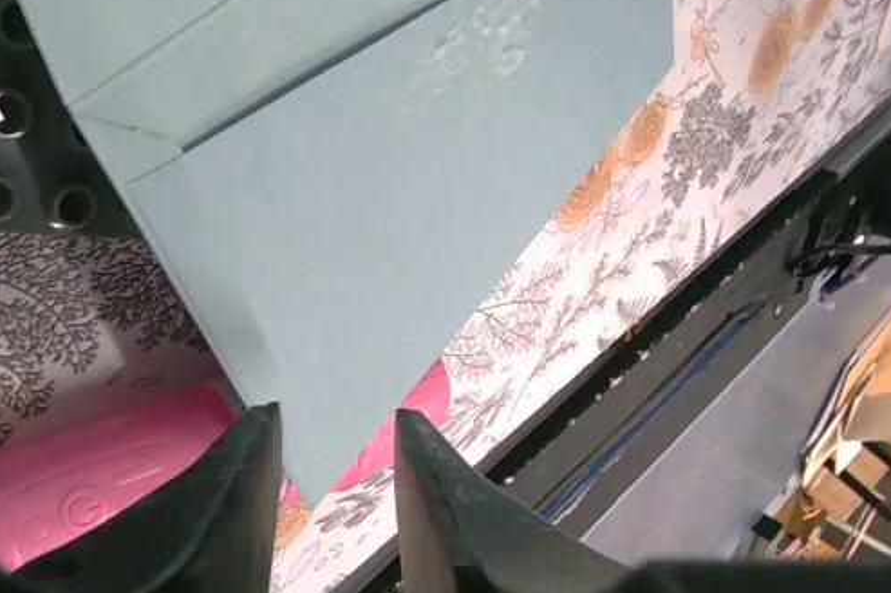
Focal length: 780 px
**Compute the distance along the gripper's forward axis from the finger tips to the envelope seen at x=356, y=62. Measure in centimetres. Round it. Say it as you would aloud.**
seven centimetres

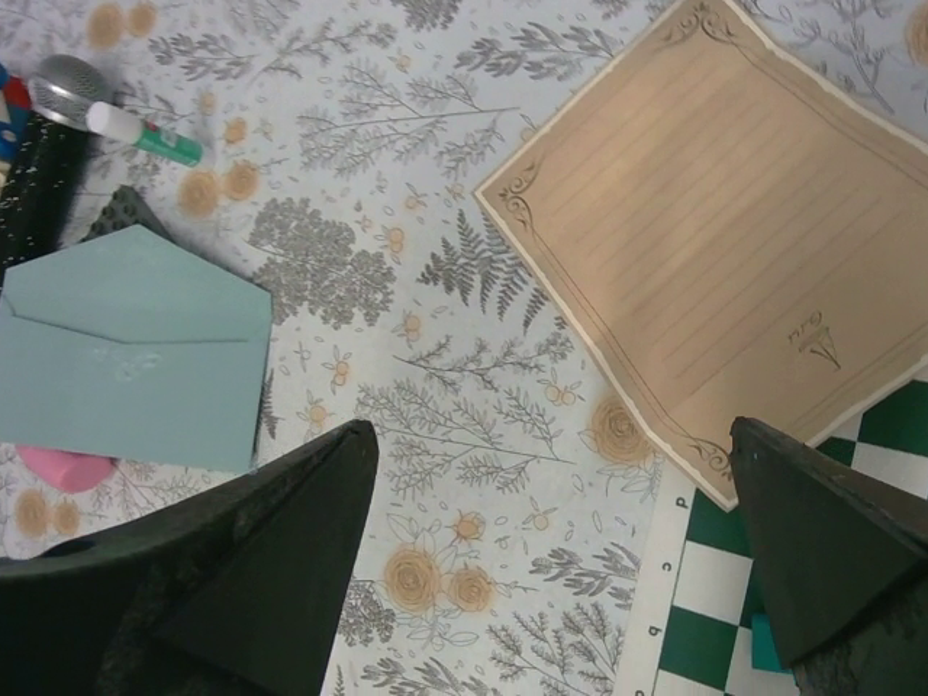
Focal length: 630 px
**Compute the distance along the gripper's forward axis from the finger tips to the envelope seen at x=132, y=329. Measure in centimetres. Round it. Say it as you would aloud.**
twenty-two centimetres

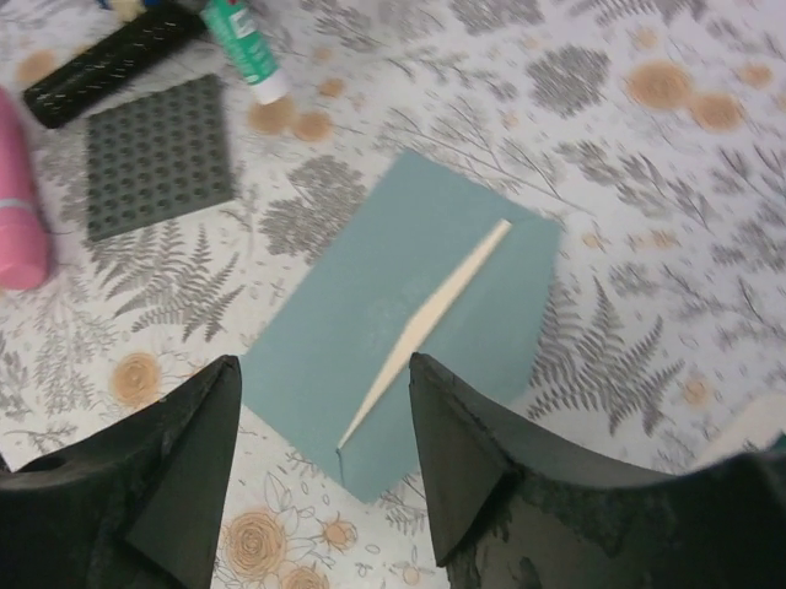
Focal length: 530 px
**Compute the distance along the gripper's forward axis from the finger tips to the dark grey studded plate seen at x=157, y=138. Measure in centimetres. Round it. Say it as you would aloud.**
thirty-one centimetres

